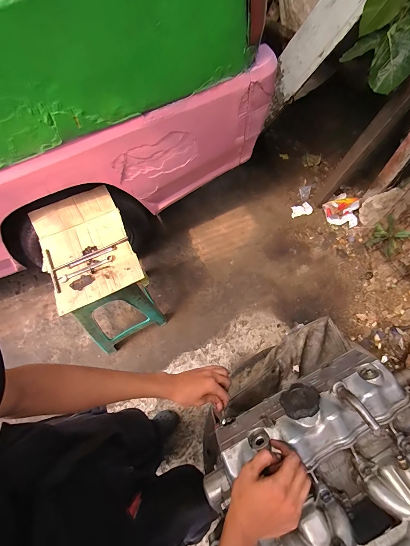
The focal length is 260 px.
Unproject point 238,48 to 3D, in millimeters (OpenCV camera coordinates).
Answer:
(99, -659, 767)

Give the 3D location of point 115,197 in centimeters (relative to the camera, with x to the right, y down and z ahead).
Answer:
(-34.4, -28.8, 100.0)

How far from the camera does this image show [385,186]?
4.210ft

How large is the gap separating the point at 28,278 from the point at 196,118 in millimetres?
1231

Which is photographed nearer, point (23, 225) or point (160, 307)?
point (23, 225)

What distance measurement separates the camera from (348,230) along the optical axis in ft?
4.76

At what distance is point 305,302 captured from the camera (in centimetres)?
135.2

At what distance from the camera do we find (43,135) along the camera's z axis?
0.74 m

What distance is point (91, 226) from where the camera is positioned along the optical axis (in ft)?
3.32

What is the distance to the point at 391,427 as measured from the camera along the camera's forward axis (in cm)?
40.6

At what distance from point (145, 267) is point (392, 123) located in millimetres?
1317

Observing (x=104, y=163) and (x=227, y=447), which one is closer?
(x=227, y=447)

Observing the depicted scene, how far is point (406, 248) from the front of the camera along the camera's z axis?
4.042 feet

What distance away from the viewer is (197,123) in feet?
2.96

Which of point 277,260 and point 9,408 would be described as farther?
point 277,260

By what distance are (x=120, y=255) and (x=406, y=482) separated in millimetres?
912

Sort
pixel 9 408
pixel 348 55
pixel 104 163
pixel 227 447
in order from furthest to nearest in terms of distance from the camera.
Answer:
pixel 348 55
pixel 104 163
pixel 227 447
pixel 9 408

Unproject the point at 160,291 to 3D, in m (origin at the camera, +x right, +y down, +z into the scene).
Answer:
(-0.237, 0.098, 1.402)

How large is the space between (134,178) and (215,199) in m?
0.77

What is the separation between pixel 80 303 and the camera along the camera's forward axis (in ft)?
2.92

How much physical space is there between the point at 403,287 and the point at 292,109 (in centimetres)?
126.7

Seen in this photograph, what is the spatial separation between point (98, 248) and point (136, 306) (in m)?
0.27

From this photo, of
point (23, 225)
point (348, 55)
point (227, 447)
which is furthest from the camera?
point (348, 55)
